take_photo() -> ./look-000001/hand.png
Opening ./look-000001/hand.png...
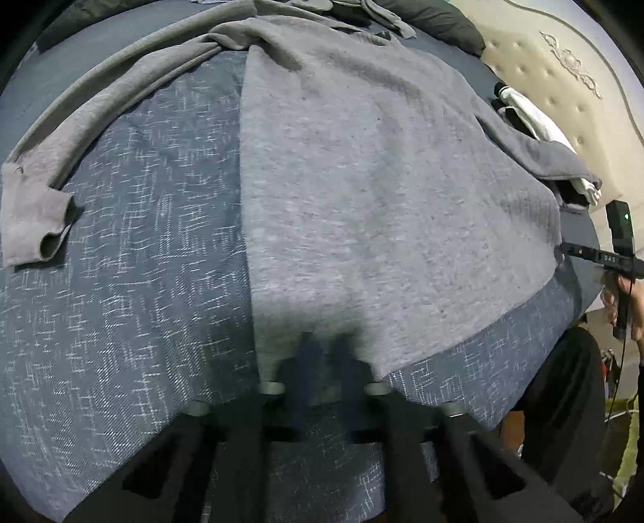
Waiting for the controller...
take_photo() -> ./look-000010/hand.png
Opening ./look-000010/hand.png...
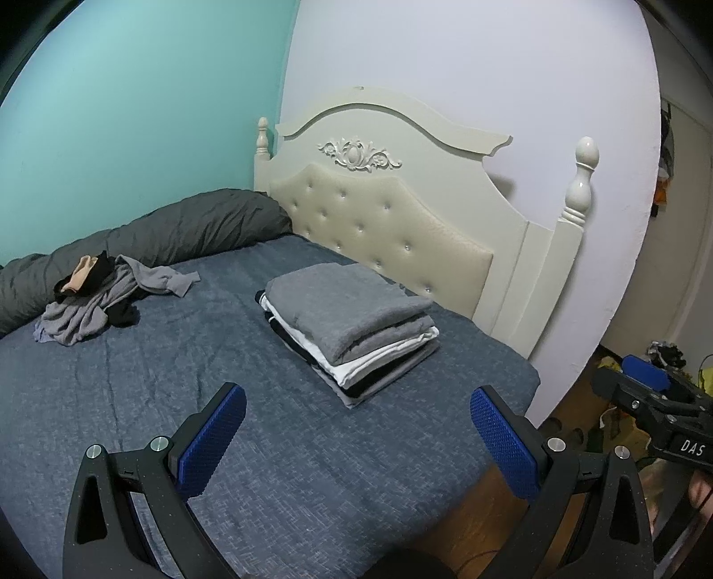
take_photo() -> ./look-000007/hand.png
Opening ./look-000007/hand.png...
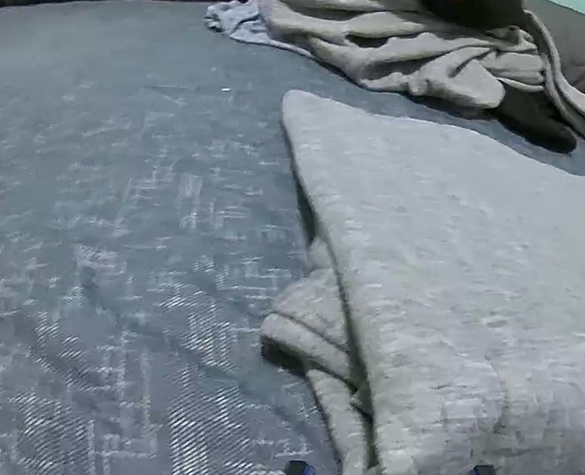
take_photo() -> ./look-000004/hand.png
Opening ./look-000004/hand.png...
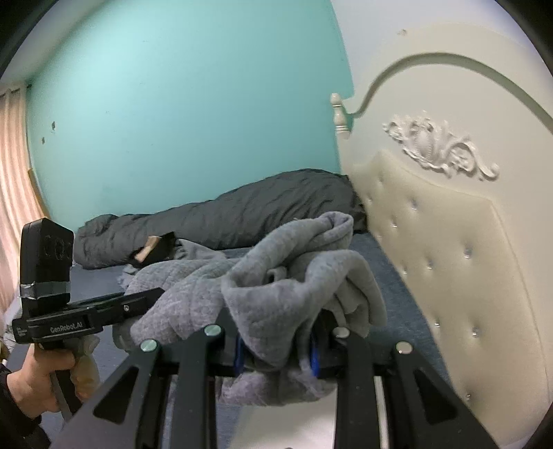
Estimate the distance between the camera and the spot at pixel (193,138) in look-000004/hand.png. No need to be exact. Roughly 103 cm
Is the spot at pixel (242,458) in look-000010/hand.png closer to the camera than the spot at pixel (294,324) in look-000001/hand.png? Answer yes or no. No
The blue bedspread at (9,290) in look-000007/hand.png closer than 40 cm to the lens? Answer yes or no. Yes
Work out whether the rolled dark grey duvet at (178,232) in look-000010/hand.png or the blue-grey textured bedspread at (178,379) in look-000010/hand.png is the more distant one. The rolled dark grey duvet
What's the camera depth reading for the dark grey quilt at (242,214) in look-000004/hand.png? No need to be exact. Roughly 87 cm
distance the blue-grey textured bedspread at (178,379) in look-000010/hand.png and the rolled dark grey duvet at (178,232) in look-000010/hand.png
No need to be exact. Roughly 64 cm
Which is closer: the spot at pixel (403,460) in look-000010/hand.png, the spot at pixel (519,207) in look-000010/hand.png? The spot at pixel (403,460) in look-000010/hand.png
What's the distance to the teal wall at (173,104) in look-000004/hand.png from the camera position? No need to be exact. Roughly 93 cm
